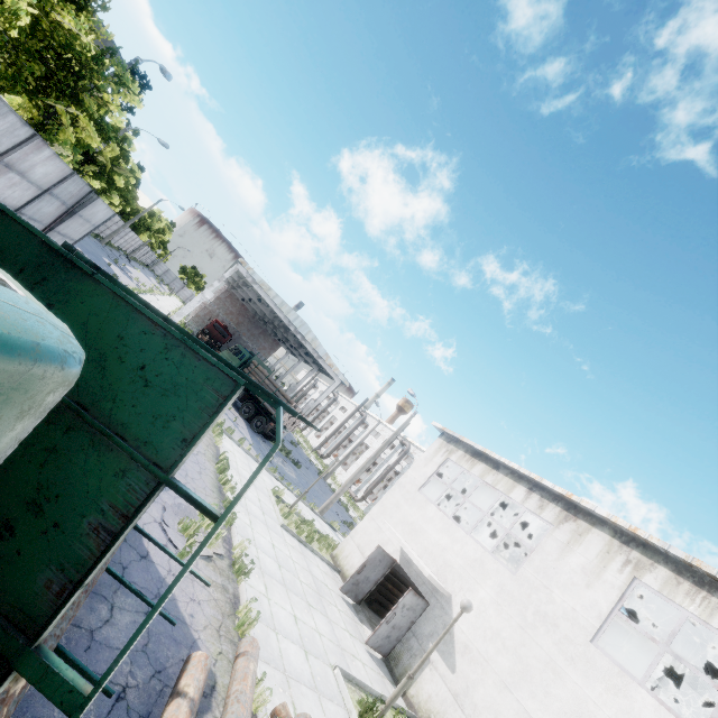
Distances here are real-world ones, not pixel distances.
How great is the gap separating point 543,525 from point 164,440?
23065 mm

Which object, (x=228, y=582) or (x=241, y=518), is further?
(x=241, y=518)

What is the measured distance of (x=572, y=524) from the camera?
1145 cm

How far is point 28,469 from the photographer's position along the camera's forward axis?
6.31 ft

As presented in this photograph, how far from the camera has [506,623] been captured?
10555mm

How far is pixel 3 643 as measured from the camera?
1.72 m

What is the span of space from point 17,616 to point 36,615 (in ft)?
0.29

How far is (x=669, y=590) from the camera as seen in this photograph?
9000 millimetres

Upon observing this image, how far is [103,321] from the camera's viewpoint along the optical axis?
213 centimetres

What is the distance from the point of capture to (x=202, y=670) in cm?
448

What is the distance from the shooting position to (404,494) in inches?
658

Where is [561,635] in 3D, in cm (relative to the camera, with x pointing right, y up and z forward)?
(542, -740, 960)

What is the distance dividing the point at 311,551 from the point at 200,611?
9099 mm

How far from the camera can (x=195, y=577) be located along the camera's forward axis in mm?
6449

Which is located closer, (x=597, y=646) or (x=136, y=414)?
(x=136, y=414)

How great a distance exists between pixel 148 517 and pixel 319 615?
20.1 ft

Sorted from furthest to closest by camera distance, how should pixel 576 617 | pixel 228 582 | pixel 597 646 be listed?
pixel 576 617
pixel 597 646
pixel 228 582

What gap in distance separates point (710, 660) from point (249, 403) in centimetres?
2770

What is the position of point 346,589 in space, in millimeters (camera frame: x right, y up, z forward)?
(-489, -8740, 13609)

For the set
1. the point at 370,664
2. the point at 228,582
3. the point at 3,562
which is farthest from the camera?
the point at 370,664

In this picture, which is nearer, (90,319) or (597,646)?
(90,319)

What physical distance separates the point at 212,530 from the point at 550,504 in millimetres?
13432

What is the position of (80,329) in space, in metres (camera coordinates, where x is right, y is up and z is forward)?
(-1.64, 0.17, 2.11)
